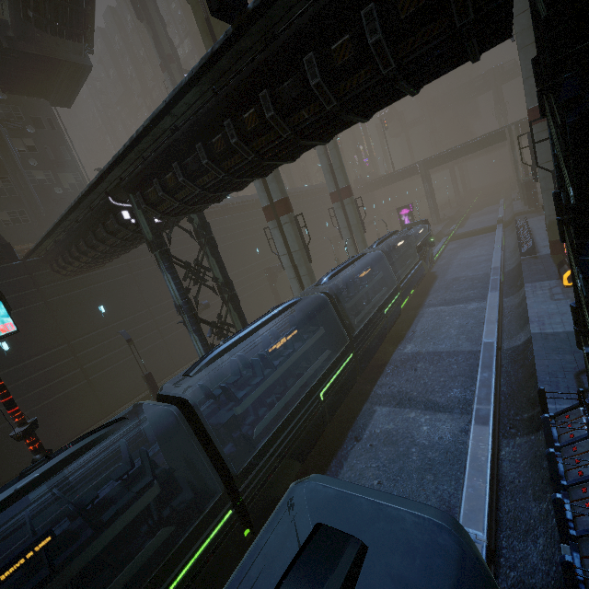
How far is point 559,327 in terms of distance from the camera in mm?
13219

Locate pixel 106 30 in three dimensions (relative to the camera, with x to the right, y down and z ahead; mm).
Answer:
(-40840, -57216, 63906)

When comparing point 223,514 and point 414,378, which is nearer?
point 223,514

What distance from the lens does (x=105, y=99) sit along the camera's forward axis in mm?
72375

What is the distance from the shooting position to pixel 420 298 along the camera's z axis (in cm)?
2552

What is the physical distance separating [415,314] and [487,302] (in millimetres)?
5017

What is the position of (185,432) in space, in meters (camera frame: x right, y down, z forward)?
(-2.86, 3.61, 7.72)

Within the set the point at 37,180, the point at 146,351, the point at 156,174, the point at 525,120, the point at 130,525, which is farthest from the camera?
the point at 525,120

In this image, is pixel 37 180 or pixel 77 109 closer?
pixel 37 180

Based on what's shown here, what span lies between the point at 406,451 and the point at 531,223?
34.0 m

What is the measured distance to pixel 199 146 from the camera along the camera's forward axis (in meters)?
8.61

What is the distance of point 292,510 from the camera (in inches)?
406

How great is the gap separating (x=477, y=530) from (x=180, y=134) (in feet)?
43.2

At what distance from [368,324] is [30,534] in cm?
1435

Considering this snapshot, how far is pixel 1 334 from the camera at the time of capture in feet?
30.1

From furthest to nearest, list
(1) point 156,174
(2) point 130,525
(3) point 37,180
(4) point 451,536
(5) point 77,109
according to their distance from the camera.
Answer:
(5) point 77,109 > (3) point 37,180 > (1) point 156,174 > (2) point 130,525 > (4) point 451,536

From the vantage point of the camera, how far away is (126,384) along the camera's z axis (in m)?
22.7

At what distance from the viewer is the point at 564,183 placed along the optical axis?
22.8ft

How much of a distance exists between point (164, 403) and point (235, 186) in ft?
25.4

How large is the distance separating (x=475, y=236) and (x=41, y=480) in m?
47.3

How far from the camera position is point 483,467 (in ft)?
28.4

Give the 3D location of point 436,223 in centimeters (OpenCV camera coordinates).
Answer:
(2705, -1357, 5603)
